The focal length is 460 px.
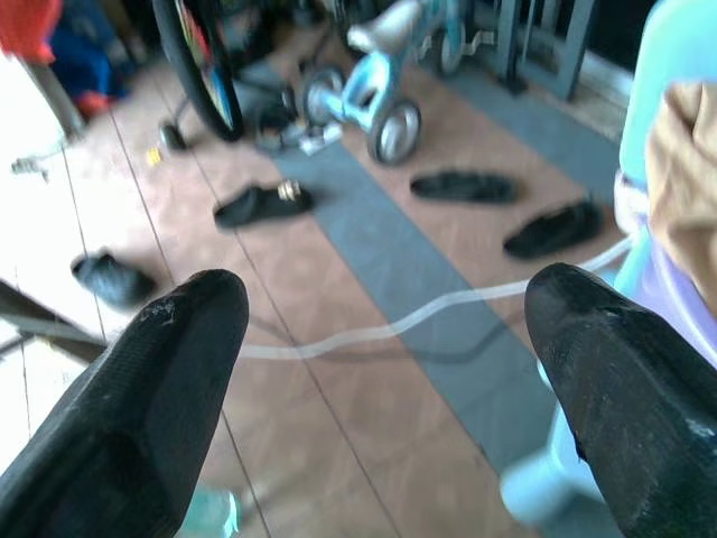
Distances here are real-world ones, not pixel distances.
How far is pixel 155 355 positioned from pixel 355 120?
3.889ft

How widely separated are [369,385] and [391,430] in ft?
0.323

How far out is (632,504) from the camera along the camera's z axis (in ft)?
0.220

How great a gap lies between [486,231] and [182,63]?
815 mm

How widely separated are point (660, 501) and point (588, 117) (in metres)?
1.258

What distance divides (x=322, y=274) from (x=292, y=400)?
0.288m

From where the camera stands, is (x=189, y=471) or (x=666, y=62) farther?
(x=666, y=62)

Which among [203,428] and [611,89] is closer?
[203,428]

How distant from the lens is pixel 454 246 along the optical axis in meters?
1.012

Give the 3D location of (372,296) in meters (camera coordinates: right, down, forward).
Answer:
(0.018, 0.056, 0.983)

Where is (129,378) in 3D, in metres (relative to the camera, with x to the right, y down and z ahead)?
(-0.032, 0.015, 0.061)

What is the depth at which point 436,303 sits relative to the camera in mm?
951

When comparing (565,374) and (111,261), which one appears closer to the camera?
(565,374)

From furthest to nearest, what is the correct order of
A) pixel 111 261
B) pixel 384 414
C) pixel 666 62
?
1. pixel 111 261
2. pixel 384 414
3. pixel 666 62

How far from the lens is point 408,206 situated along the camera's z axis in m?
1.091

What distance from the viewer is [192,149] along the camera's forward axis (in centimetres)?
133.8

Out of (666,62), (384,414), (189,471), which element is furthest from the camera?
(384,414)

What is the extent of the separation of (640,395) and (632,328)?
0.034 feet

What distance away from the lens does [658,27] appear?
0.360m

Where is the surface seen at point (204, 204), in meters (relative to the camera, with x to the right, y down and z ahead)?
(-0.428, -0.177, 1.208)

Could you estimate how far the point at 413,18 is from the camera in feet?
3.523

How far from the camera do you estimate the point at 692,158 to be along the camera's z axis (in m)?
0.271

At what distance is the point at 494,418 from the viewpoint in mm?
817
